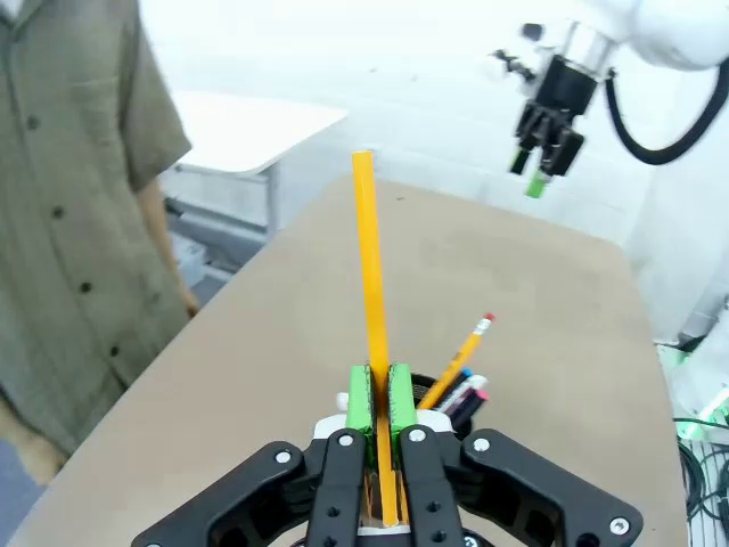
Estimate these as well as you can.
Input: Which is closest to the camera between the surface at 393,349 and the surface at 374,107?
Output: surface at 393,349
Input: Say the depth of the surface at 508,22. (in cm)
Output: 115.8
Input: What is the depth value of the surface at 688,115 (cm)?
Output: 110.2
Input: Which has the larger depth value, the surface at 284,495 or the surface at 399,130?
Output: surface at 399,130
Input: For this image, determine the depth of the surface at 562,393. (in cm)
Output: 41.4
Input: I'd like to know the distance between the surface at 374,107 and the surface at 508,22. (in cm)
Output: 61.5
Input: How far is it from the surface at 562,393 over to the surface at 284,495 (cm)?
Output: 41.0
